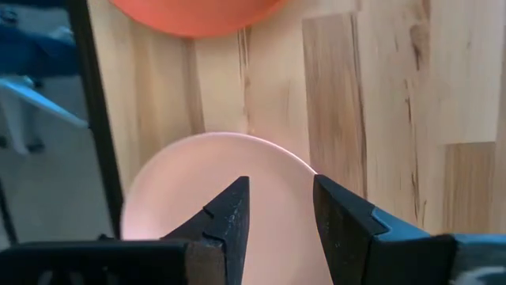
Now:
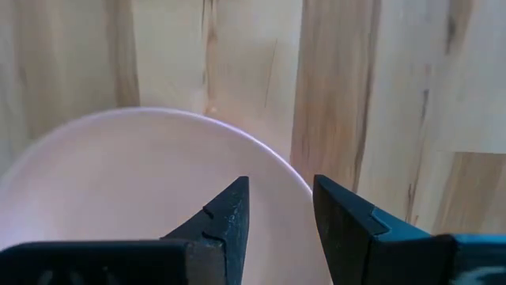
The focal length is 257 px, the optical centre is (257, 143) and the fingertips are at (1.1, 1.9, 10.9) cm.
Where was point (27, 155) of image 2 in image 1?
[139, 176]
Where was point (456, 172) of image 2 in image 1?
[451, 161]
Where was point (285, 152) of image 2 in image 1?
[305, 156]
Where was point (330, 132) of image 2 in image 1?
[337, 138]
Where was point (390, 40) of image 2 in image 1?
[371, 68]
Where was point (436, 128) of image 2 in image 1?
[424, 127]
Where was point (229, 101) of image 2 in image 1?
[263, 124]
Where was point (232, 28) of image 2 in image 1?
[260, 76]
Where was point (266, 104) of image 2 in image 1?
[287, 122]
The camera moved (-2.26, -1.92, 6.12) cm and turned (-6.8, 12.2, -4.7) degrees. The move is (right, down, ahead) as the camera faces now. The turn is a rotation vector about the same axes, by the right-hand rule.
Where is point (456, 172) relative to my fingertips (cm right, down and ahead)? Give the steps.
Same point in image 1: (451, 161)
Lens distortion: small
Corrected for the turn = (451, 161) rotated by (6.8, -12.2, 4.7) degrees = (375, 142)
Shift in x = 375 - 456 = -81 px
Pixels from centre = 375 - 257 = 118 px
Depth = (focal length · move right - pixels from centre · move ahead) / shift = (257 · (-2.26) - 118 · 6.12) / (-81) = (-580.82 - 722.16) / (-81) = -1302.98 / (-81) = 16.1 cm
Right of the camera = (x - centre x) · depth / focal length = (456 - 257) · 16.1 / 257 = 12.5 cm
Down from the camera = (y - centre y) · depth / focal length = (172 - 143) · 16.1 / 257 = 1.8 cm
Offset = (right, down, depth) - fingertips = (12.5, 1.8, 16.1) - (1.1, 1.9, 10.9) = (11.4, -0.1, 5.2) cm
Between the fingers? no
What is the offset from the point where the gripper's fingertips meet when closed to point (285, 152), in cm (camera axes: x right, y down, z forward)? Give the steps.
Same point in image 1: (305, 156)
Lens distortion: small
Corrected for the turn = (305, 156) rotated by (6.8, -12.2, 4.7) degrees = (250, 127)
Shift in x = 250 - 285 = -35 px
Pixels from centre = 250 - 257 = -7 px
Depth = (focal length · move right - pixels from centre · move ahead) / shift = (257 · (-2.26) - (-7) · 6.12) / (-35) = (-580.82 - (-42.84)) / (-35) = -537.98 / (-35) = 15.4 cm
Right of the camera = (x - centre x) · depth / focal length = (285 - 257) · 15.4 / 257 = 1.7 cm
Down from the camera = (y - centre y) · depth / focal length = (152 - 143) · 15.4 / 257 = 0.5 cm
Offset = (right, down, depth) - fingertips = (1.7, 0.5, 15.4) - (1.1, 1.9, 10.9) = (0.6, -1.4, 4.5) cm
Between the fingers? no
